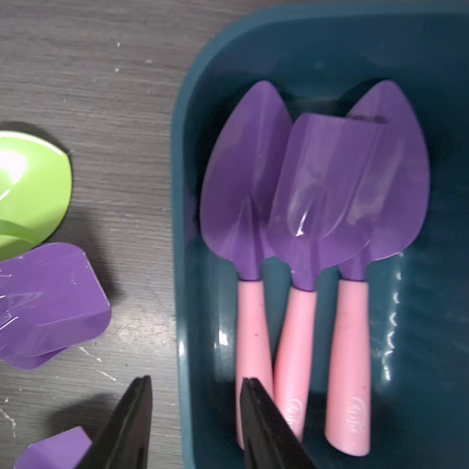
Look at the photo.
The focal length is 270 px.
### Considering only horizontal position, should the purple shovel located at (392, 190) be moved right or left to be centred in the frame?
left

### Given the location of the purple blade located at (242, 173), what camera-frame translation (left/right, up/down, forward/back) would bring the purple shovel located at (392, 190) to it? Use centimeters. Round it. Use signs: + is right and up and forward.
[-9, +1, -1]

